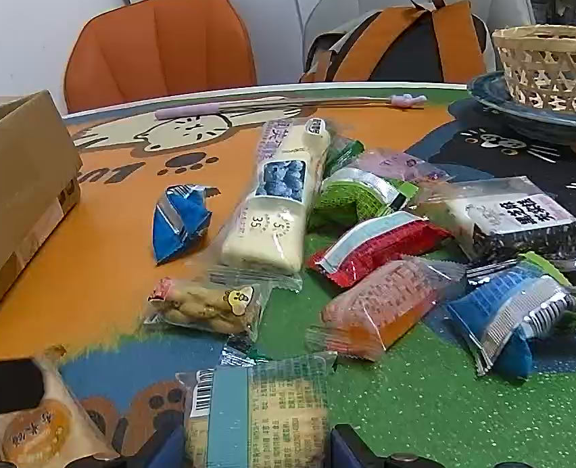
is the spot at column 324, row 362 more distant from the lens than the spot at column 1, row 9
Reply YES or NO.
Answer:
NO
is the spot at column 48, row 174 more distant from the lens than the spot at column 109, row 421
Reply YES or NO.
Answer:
YES
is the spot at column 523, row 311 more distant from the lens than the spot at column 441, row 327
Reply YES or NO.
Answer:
NO
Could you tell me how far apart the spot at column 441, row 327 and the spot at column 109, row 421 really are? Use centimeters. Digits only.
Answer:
14.4
